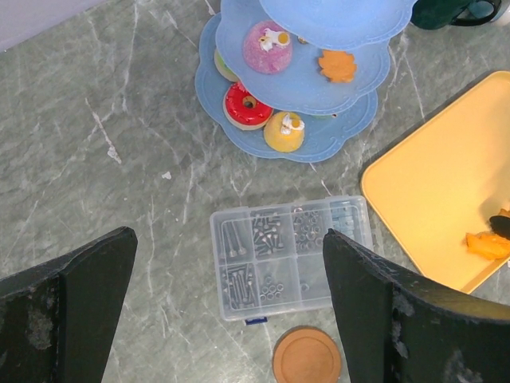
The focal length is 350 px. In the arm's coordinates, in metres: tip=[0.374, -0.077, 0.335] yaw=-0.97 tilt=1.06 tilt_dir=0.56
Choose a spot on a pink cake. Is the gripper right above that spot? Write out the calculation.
Pink cake: at (268, 59)
Where the gripper would land: (223, 246)
Gap right in the image ≈ 0.045 m
Gap up in the image ≈ 0.196 m
Image right, in the arm's axes = (cos(yaw), sin(yaw)) = (cos(-0.97), sin(-0.97)) = (0.565, -0.825)
Image up, in the arm's axes = (-sin(yaw), cos(yaw)) = (0.825, 0.565)
Move = gap right × image right + gap up × image up = 0.045 × (0.565, -0.825) + 0.196 × (0.825, 0.565) = (0.187, 0.074) m
New position = tip + move = (0.374, -0.077) + (0.187, 0.074) = (0.561, -0.003) m
Distance to move = √(0.187² + 0.074²) = 0.201 m
Lined up (within 0.02 m)? 0.201 ≥ 0.02, so no
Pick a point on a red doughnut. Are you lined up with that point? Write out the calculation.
Red doughnut: at (248, 113)
Where the gripper would land: (223, 246)
Gap right in the image ≈ 0.030 m
Gap up in the image ≈ 0.173 m
Image right, in the arm's axes = (cos(yaw), sin(yaw)) = (cos(-0.97), sin(-0.97)) = (0.565, -0.825)
Image up, in the arm's axes = (-sin(yaw), cos(yaw)) = (0.825, 0.565)
Move = gap right × image right + gap up × image up = 0.030 × (0.565, -0.825) + 0.173 × (0.825, 0.565) = (0.160, 0.073) m
New position = tip + move = (0.374, -0.077) + (0.160, 0.073) = (0.534, -0.004) m
Distance to move = √(0.160² + 0.073²) = 0.176 m
Lined up (within 0.02 m)? 0.176 ≥ 0.02, so no
